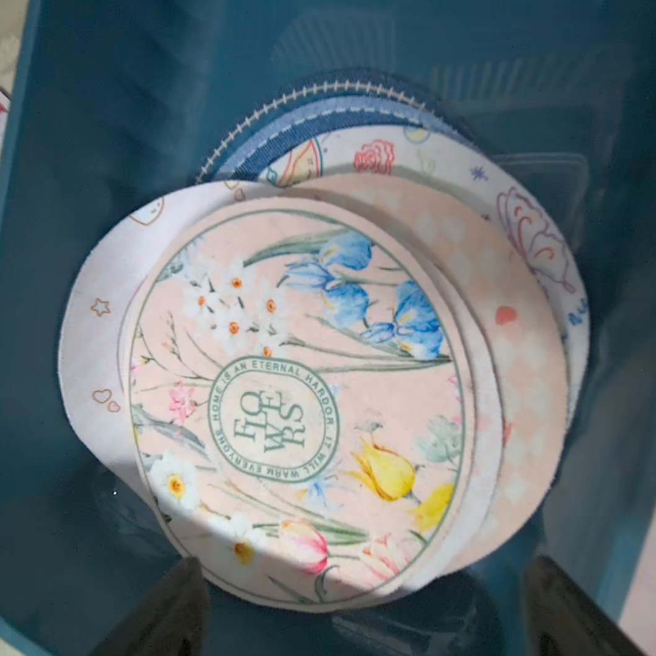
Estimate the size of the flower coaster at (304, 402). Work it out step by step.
Real size ≈ 18.5 cm
Edges: (272, 198), (332, 609)
Size in the image = √((332 - 272)² + (609 - 198)²) = 415 px
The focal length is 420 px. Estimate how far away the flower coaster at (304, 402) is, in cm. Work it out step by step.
Depth = focal length · real size / size in the image = 420 · 18.5 / 415 = 18.7 cm
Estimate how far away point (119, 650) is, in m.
0.068
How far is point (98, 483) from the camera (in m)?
0.229
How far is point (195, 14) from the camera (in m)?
0.217
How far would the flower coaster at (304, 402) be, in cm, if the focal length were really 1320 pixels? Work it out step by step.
Depth = focal length · real size / size in the image = 1320 · 18.5 / 415 = 58.8 cm
